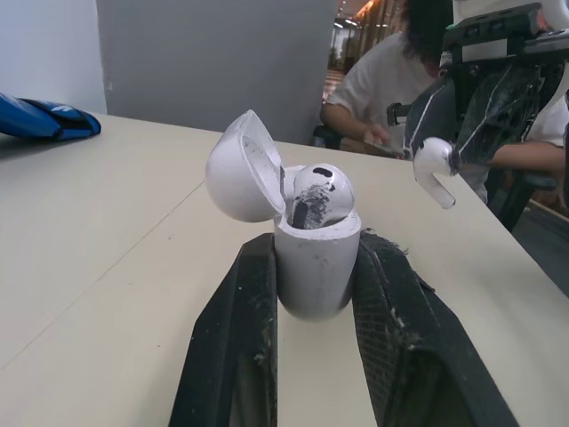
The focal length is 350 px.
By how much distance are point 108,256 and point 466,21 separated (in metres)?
0.290

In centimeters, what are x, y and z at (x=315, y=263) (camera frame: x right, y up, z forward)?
(0.6, -1.1, 7.5)

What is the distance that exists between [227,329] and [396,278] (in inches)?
1.34

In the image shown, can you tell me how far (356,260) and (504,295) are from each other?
286 millimetres

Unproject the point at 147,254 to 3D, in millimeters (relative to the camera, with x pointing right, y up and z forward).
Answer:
(-116, -35, 290)

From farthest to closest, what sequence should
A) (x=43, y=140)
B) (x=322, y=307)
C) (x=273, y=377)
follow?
(x=43, y=140)
(x=322, y=307)
(x=273, y=377)

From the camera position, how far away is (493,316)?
272mm

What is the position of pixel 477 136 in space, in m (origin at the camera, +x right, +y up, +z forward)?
(0.077, 0.031, 0.138)

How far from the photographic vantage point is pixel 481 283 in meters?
0.313

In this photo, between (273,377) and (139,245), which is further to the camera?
(139,245)

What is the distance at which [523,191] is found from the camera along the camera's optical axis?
2.840 ft

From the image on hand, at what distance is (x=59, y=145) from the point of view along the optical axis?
1.675 feet

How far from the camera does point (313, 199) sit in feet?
0.252

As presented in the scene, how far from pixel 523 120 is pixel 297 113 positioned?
74.5cm

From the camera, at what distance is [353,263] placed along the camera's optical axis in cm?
8.0

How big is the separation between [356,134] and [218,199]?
923mm

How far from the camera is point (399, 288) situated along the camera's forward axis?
6.7 cm

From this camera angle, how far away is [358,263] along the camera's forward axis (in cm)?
8.0

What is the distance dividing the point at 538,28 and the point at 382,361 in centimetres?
16.9

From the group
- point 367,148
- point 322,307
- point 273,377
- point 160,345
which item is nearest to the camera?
point 273,377

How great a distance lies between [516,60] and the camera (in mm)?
150

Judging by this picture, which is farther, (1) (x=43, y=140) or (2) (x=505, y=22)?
(1) (x=43, y=140)
